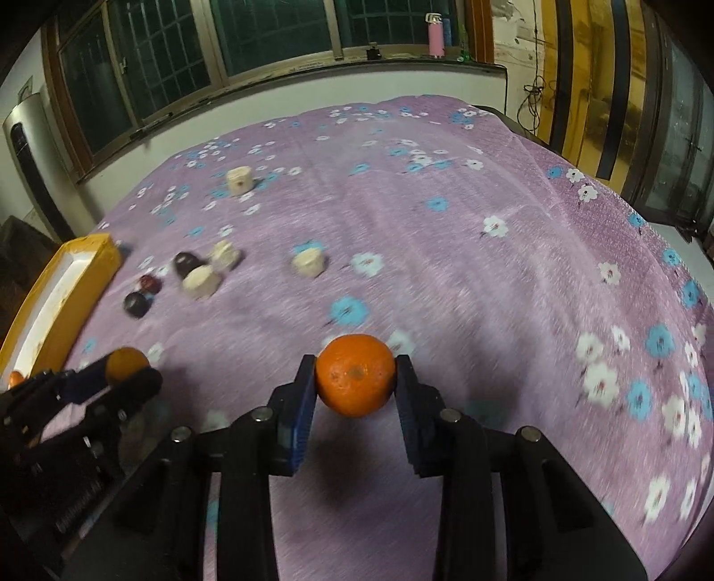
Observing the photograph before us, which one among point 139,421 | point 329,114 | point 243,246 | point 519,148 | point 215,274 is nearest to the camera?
point 139,421

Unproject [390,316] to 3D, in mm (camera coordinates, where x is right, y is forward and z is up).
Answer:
(21, 157, -12)

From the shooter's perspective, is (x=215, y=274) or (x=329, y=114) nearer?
(x=215, y=274)

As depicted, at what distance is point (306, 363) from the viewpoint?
108 mm

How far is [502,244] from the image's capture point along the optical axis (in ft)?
0.57

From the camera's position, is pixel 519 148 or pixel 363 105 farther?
pixel 363 105

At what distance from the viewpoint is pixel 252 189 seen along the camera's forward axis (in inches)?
11.71

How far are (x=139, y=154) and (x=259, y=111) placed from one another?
79.7 cm

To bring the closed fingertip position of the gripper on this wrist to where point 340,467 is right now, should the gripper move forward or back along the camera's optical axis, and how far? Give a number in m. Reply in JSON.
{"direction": "back", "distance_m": 0.023}

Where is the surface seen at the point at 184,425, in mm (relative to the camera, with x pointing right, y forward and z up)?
(-100, 126, -77)

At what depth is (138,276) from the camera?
0.23 meters

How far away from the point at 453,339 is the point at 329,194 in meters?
0.18

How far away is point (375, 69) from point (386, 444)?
127.4 cm

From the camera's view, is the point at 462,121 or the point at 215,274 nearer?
the point at 215,274

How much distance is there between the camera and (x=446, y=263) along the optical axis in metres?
0.17

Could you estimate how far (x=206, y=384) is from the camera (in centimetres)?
14.3

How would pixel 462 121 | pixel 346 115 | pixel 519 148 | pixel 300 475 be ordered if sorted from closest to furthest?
pixel 300 475 < pixel 519 148 < pixel 462 121 < pixel 346 115

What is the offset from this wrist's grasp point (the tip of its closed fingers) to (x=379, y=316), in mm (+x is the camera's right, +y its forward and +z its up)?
(14, 29, 24)

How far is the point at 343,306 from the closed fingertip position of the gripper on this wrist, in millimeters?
48

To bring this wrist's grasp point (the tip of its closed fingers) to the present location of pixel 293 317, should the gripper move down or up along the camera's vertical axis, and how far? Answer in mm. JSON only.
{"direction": "up", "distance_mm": 23}

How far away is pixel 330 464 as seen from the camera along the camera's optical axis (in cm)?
10.8

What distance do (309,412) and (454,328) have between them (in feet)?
0.30

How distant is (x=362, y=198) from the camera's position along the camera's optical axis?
0.23 meters

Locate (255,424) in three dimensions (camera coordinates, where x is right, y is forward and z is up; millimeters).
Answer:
(-28, 69, -37)

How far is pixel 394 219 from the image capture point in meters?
0.21

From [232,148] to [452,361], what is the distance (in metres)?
0.56

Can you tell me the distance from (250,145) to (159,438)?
0.50m
